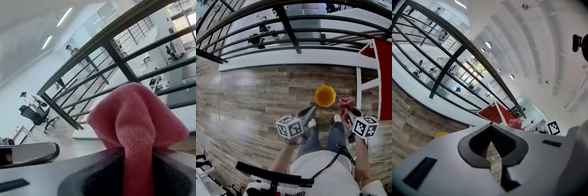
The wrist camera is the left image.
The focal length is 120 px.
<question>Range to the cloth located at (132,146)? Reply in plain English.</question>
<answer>From where the picture was taken, the cloth located at (132,146) is about 9 centimetres away.</answer>
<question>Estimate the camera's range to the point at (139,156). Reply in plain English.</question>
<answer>Seen from the camera, the point at (139,156) lies at a depth of 9 centimetres.</answer>
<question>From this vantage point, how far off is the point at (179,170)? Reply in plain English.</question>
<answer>The estimated depth of the point at (179,170) from the camera is 6 centimetres.</answer>
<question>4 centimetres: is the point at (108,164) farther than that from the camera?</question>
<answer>yep</answer>
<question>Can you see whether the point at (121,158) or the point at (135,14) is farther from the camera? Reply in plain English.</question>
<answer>When the point at (121,158) and the point at (135,14) are compared by camera distance, the farther is the point at (135,14).</answer>
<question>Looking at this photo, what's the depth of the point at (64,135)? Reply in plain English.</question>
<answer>The camera sees the point at (64,135) at a depth of 273 centimetres.</answer>
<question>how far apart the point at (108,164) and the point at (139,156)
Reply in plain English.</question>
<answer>Between the point at (108,164) and the point at (139,156), the distance is 3 centimetres.</answer>
